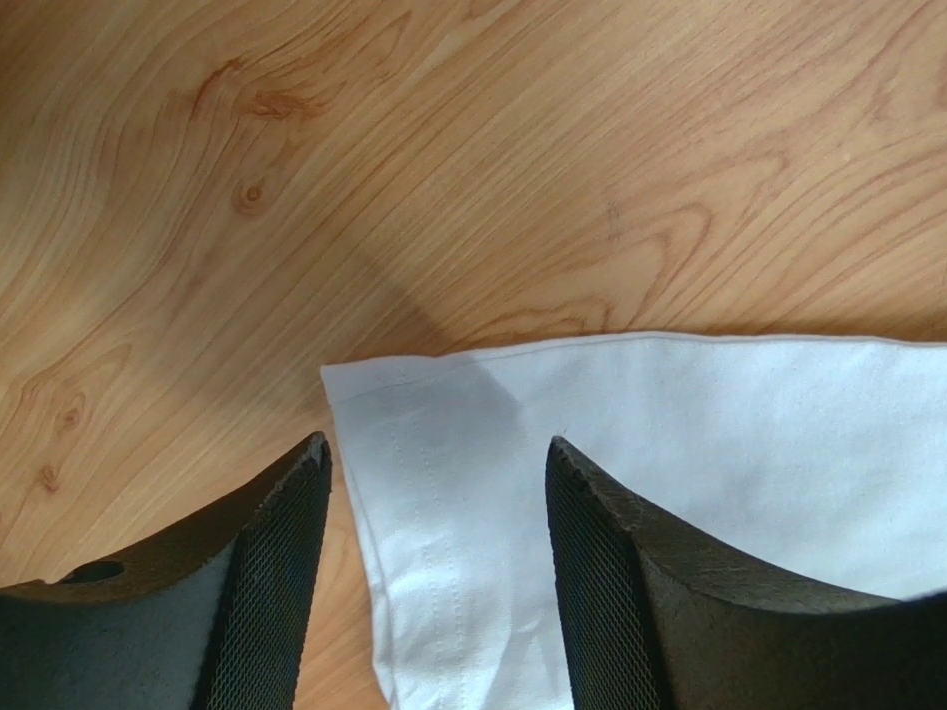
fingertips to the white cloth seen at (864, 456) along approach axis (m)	0.013
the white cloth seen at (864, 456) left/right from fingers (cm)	11.6 to the right
